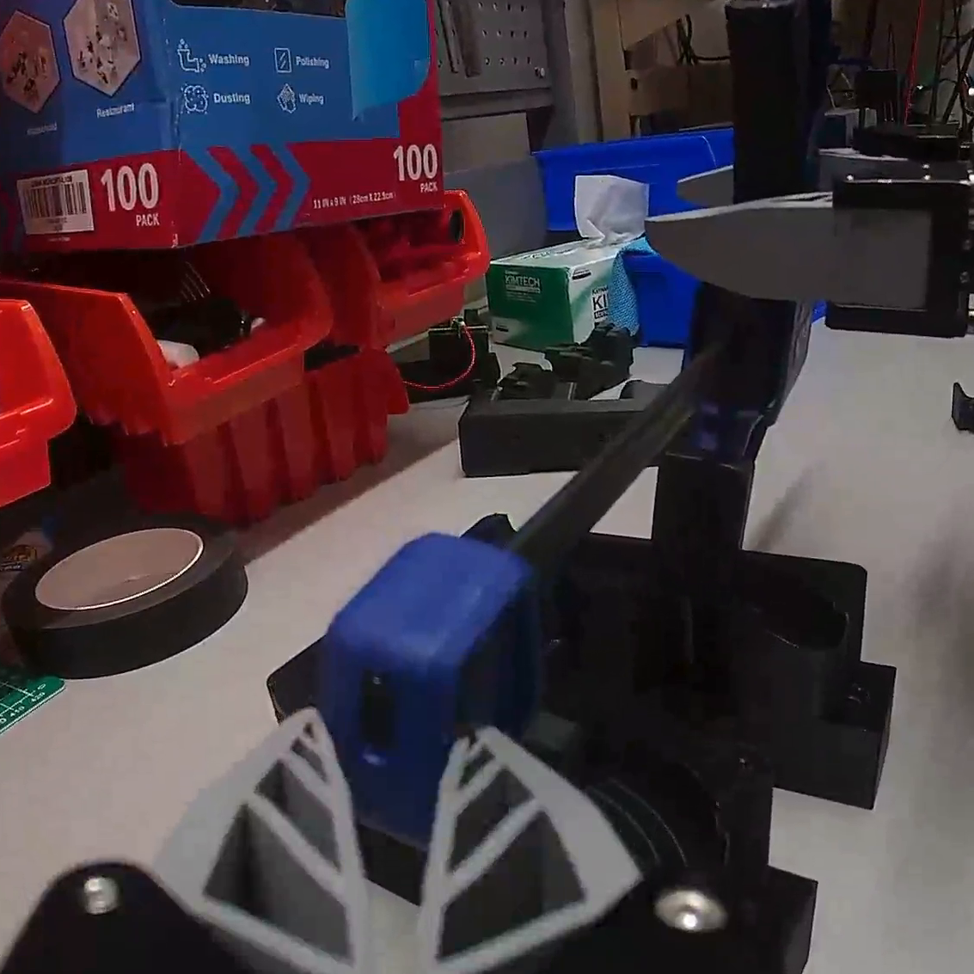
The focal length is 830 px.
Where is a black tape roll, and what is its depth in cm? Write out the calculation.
Pixel: (113, 599)
Opposite edges: (7, 623), (246, 571)
Span in pixels = sqrt((246 - 7)**2 + (623 - 571)**2) = 245 px
Real span ~ 10.5 cm
Depth = focal length * real span / span in pixels = 830 * 10.5 / 245 = 35.6 cm
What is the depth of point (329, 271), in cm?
42.9
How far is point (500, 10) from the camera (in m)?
0.76
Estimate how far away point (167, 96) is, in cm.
29.7
